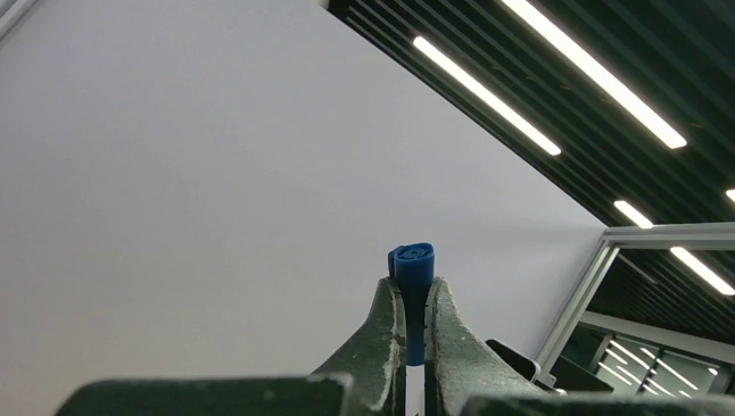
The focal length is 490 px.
please estimate depth for point 604,246
Tell me briefly.
Answer:
In this image, the depth of point 604,246 is roughly 905 mm.
please estimate depth for point 280,321
Tell me briefly.
Answer:
In this image, the depth of point 280,321 is roughly 817 mm.
please estimate depth for point 636,305
Tell me briefly.
Answer:
In this image, the depth of point 636,305 is roughly 4390 mm.
please estimate depth for point 382,229
Tell me briefly.
Answer:
In this image, the depth of point 382,229 is roughly 854 mm.
please estimate depth for point 155,334
Tell me briefly.
Answer:
In this image, the depth of point 155,334 is roughly 786 mm.
please estimate depth for point 423,189
Tell me briefly.
Answer:
In this image, the depth of point 423,189 is roughly 870 mm.
i need the depth for point 39,171
Tell me briefly.
Answer:
From where the picture was taken, point 39,171 is about 777 mm away.
Find the real distance, not the image one, between point 636,305 and point 604,246. Tell me briefly.
Answer:
Straight-line distance, point 636,305 to point 604,246: 4156 mm.
